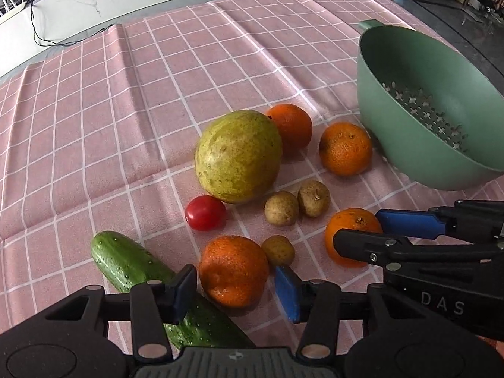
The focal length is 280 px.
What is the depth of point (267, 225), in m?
0.209
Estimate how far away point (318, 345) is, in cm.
6.3
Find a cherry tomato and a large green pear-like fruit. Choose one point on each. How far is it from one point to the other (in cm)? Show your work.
Cherry tomato: at (205, 213), depth ~ 19.2 cm
Large green pear-like fruit: at (238, 157), depth ~ 17.3 cm
Difference across the image ~ 4.2 cm
Depth difference = 19.2 - 17.3 = 1.9 cm
Straight-line distance = sqrt(difference across the image**2 + depth difference**2) = sqrt(4.2**2 + 1.9**2) = 4.6 cm
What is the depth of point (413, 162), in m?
0.184
